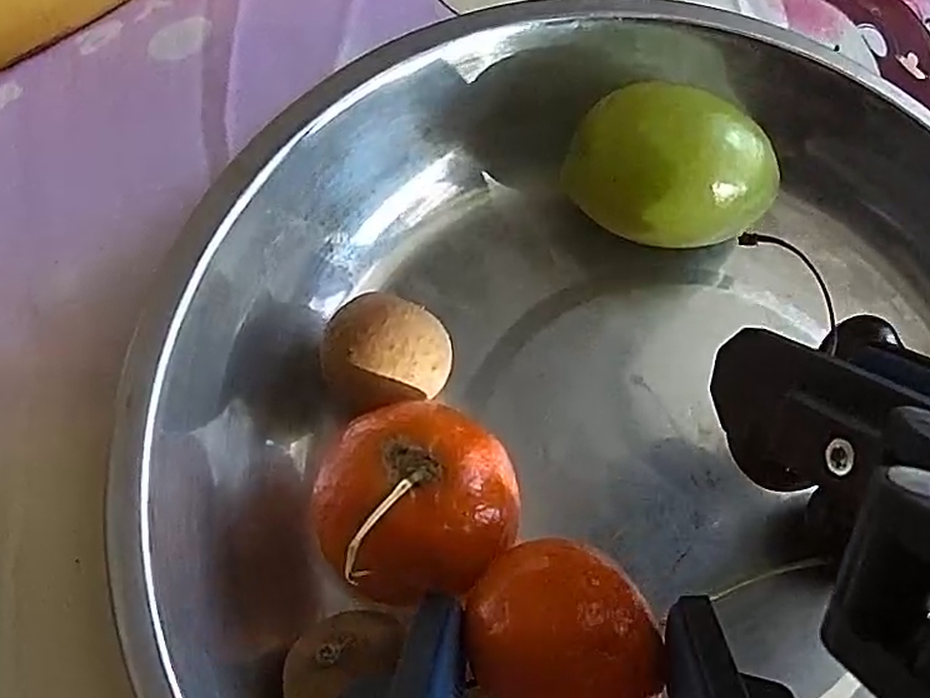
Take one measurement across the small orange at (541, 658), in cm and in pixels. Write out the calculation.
Actual span ≈ 2.9 cm
Edges: (478, 690), (647, 605)
Span in the image = √((647 − 478)² + (690 − 605)²) = 189 px
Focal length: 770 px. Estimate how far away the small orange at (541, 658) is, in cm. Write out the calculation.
Depth = focal length × actual span / span in the image = 770 × 2.9 / 189 = 11.8 cm
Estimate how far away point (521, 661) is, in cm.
11.0
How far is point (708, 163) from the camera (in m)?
0.16
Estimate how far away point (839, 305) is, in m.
0.19
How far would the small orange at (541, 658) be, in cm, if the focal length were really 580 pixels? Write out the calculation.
Depth = focal length × actual span / span in the image = 580 × 2.9 / 189 = 8.9 cm
